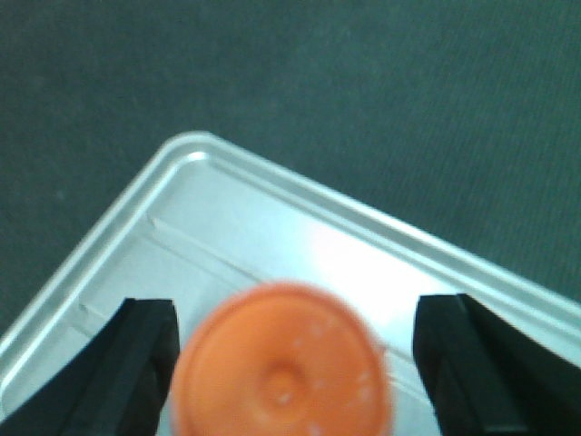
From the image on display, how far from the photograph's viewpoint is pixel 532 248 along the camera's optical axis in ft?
0.614

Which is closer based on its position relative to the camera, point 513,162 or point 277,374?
point 277,374

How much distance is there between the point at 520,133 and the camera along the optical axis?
0.704 feet

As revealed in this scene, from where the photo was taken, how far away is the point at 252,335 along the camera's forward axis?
0.100m

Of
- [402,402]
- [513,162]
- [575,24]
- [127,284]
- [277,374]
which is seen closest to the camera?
[277,374]

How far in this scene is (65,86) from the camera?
0.239 meters

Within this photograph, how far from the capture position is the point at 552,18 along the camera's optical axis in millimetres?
250

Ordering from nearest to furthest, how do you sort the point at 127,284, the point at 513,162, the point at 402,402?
the point at 402,402, the point at 127,284, the point at 513,162

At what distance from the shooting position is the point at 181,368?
0.104 metres

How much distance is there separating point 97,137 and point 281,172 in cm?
9.6

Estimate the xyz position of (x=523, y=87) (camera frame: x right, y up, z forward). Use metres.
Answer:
(0.117, 0.058, 0.228)

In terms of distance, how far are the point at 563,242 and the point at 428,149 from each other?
2.69 inches

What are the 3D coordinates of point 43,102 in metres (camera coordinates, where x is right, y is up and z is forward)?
(-0.128, 0.052, 0.234)

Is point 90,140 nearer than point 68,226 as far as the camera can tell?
No

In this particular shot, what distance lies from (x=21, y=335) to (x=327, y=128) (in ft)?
0.517

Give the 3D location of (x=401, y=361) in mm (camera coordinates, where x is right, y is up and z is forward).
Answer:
(41, -59, 167)

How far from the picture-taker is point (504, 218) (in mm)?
194

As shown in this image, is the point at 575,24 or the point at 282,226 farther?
the point at 575,24

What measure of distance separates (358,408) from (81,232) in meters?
0.153

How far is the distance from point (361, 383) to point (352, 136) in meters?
0.143

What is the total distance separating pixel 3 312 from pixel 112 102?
0.364ft

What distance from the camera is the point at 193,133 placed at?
0.222 meters

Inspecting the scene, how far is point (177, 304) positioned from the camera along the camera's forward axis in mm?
181
